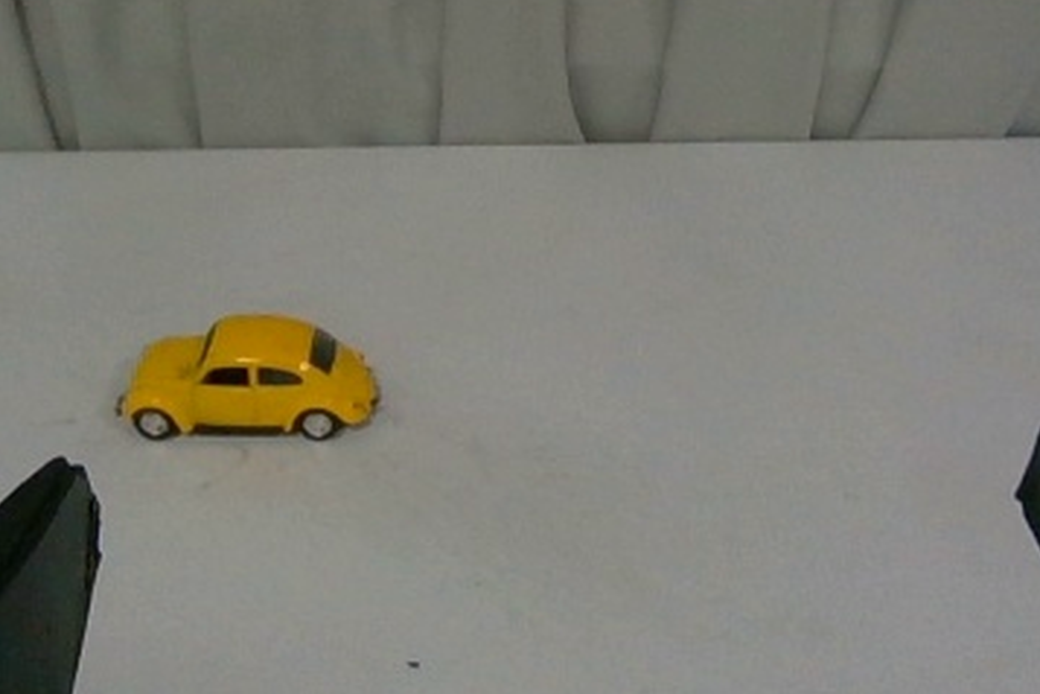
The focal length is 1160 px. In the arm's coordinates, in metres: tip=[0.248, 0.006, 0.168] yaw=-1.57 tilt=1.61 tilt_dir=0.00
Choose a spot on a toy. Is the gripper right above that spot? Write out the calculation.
Toy: pixel (263, 368)
Where the gripper would land: below the image
Error right in the image: about -0.072 m
Error up in the image: about 0.298 m
Image right, in the arm's axes = (cos(yaw), sin(yaw)) = (cos(-1.57), sin(-1.57)) = (0.001, -1.000)
Image up, in the arm's axes = (-sin(yaw), cos(yaw)) = (1.000, 0.001)
Move = error right * image right + error up * image up = -0.072 * (0.001, -1.000) + 0.298 * (1.000, 0.001) = (0.298, 0.072) m
New position = tip + move = (0.248, 0.006) + (0.298, 0.072) = (0.546, 0.078) m
Length of the move = sqrt(0.298^2 + 0.072^2) = 0.307 m
Lined up (within 0.02 m)? 0.307 >= 0.02, so no
